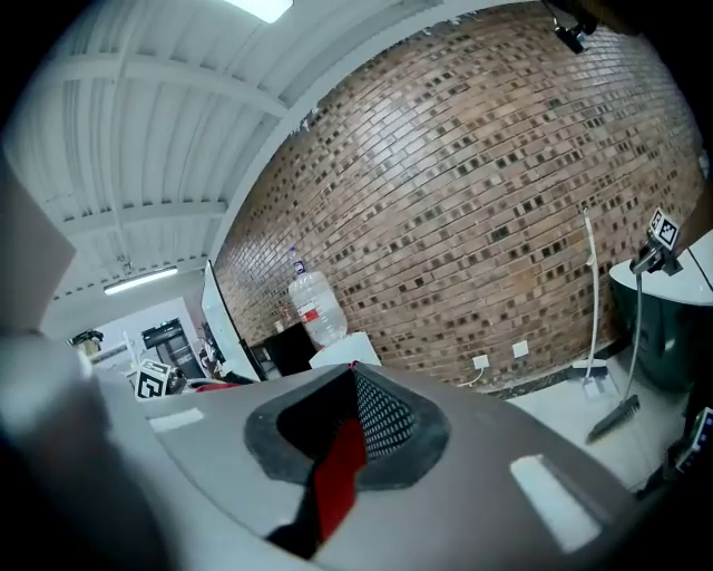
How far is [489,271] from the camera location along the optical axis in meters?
0.734

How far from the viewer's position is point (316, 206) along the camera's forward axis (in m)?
1.131

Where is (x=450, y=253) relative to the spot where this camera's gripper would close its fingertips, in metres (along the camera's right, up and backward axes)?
(0.512, 0.210, -0.706)

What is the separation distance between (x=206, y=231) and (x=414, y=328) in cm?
323.4

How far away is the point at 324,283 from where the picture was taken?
1.006 meters

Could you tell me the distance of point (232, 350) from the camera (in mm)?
1168

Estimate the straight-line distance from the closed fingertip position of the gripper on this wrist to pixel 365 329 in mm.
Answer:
1130

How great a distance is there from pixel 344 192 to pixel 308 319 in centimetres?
81.7

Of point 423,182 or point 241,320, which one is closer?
point 423,182

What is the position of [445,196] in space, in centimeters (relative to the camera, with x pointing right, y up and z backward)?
(46.3, 44.4, -75.0)

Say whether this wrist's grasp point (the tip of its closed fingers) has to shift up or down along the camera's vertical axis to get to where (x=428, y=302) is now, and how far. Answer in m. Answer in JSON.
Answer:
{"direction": "down", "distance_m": 0.059}

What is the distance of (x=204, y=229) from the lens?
2.100 m

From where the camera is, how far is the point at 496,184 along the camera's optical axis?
609 mm

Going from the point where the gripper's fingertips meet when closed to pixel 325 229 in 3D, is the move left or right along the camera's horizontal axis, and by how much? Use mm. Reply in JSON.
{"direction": "left", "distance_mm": 194}

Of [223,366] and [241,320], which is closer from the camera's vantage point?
[223,366]

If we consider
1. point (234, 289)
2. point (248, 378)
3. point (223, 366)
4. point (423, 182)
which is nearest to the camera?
point (423, 182)

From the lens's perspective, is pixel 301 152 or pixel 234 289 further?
pixel 234 289

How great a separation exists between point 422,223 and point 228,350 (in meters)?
1.816

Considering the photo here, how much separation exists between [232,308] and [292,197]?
219.4 centimetres

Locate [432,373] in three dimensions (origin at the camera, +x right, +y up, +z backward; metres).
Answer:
(0.540, -0.619, -1.029)

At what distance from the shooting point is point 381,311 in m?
1.098

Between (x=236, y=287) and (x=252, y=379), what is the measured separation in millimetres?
1526

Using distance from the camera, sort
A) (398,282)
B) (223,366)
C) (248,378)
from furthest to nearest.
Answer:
(223,366)
(248,378)
(398,282)

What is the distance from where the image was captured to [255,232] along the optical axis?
156.6 centimetres

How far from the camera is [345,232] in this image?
3.530 ft

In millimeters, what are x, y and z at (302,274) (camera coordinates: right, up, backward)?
(-319, 53, -1008)

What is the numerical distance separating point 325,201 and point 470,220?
2.932 ft
